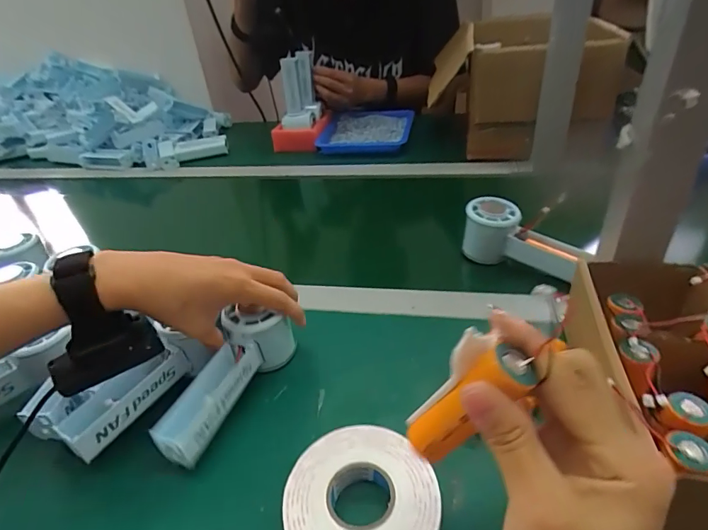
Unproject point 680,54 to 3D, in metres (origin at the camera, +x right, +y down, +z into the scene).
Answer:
(0.204, -0.132, 0.272)

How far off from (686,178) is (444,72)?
0.478 metres

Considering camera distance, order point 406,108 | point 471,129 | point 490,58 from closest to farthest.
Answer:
1. point 490,58
2. point 471,129
3. point 406,108

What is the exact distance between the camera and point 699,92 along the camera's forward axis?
283mm

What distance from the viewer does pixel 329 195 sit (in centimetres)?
112.2

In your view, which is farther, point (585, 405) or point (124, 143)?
point (124, 143)

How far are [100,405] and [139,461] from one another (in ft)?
0.169

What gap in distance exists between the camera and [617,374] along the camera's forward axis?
26.0 cm

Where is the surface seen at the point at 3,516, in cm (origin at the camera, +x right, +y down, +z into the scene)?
(-23.9, 17.1, 28.8)

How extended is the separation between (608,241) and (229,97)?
3.433ft

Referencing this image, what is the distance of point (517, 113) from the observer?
672 mm

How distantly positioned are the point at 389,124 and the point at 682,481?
0.767m

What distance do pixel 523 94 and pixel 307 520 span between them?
63.5 cm

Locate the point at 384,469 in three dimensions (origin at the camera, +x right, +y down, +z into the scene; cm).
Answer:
(2.0, 13.6, 28.6)

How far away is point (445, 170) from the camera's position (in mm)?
719

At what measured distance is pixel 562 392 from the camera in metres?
0.171

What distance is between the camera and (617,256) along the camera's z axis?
14.07 inches

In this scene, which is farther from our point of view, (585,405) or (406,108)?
(406,108)

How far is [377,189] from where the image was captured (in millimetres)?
1108

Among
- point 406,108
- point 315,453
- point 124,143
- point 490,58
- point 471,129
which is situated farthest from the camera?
point 406,108

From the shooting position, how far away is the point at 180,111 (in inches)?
39.39

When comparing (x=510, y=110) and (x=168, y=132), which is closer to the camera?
(x=510, y=110)

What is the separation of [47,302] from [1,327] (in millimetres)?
32
